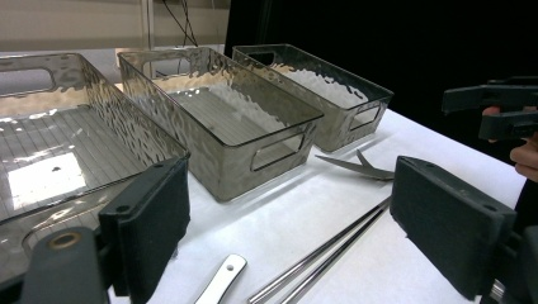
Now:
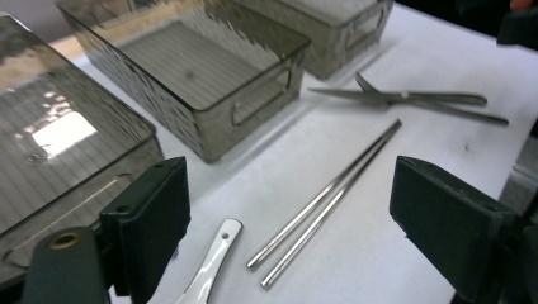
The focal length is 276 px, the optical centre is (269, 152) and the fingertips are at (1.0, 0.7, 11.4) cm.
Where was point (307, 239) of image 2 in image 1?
[308, 286]
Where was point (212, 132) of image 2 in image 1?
[232, 171]
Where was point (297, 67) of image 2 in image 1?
[310, 134]
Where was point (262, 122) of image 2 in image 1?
[272, 176]
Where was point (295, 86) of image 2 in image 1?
[304, 151]
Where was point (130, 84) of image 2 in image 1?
[162, 122]
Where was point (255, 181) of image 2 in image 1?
[262, 225]
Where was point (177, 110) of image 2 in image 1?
[204, 146]
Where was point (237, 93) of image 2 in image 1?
[262, 139]
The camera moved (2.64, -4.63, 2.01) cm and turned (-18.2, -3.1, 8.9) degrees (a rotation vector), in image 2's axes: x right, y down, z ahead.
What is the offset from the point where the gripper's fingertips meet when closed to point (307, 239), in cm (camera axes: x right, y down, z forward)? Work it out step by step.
Match in image 1: (308, 286)
Lens distortion: small
Corrected for the turn = (308, 286) rotated by (18.2, 3.1, -8.9) degrees = (331, 183)
Disparity in y = 183 - 239 = -56 px
Pixels from centre = 183 - 152 = 31 px
Depth = (focal length * move down - pixels from centre * move ahead) / disparity = (276 * (-4.63) - 31 * 2.01) / (-56) = (-1277.88 - 62.31) / (-56) = -1340.19 / (-56) = 23.9 cm
Right of the camera = (x - centre x) * depth / focal length = (307 - 269) * 23.9 / 276 = 3.3 cm
Down from the camera = (y - centre y) * depth / focal length = (239 - 152) * 23.9 / 276 = 7.5 cm
Offset = (right, down, depth) - fingertips = (3.3, 7.5, 23.9) - (1.0, 0.7, 11.4) = (2.3, 6.8, 12.5) cm
Between the fingers? no
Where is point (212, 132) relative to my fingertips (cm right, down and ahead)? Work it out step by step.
Match in image 1: (232, 171)
Lens distortion: small
Corrected for the turn = (232, 171) rotated by (18.2, 3.1, -8.9) degrees = (243, 87)
Disparity in y = 87 - 132 = -45 px
Pixels from centre = 87 - 152 = -65 px
Depth = (focal length * move down - pixels from centre * move ahead) / disparity = (276 * (-4.63) - (-65) * 2.01) / (-45) = (-1277.88 - (-130.65)) / (-45) = -1147.23 / (-45) = 25.5 cm
Right of the camera = (x - centre x) * depth / focal length = (212 - 269) * 25.5 / 276 = -5.3 cm
Down from the camera = (y - centre y) * depth / focal length = (132 - 152) * 25.5 / 276 = -1.8 cm
Offset = (right, down, depth) - fingertips = (-5.3, -1.8, 25.5) - (1.0, 0.7, 11.4) = (-6.3, -2.5, 14.1) cm
Between the fingers? no
